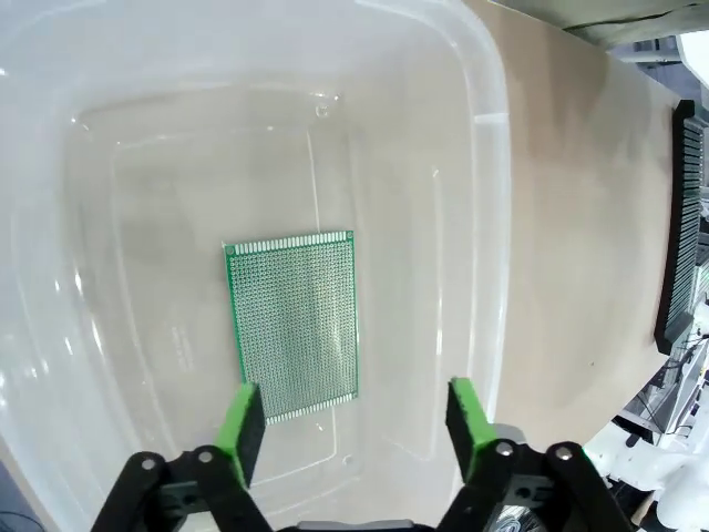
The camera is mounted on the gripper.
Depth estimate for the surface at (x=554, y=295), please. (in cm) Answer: Roughly 37.8 centimeters
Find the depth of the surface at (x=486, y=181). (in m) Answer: Roughly 0.165 meters
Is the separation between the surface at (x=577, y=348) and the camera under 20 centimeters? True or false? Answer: False
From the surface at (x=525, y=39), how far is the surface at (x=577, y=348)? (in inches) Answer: Roughly 14.1 inches
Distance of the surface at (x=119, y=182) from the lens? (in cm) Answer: Roughly 17.5 centimeters
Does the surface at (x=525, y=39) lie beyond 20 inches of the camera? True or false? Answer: False
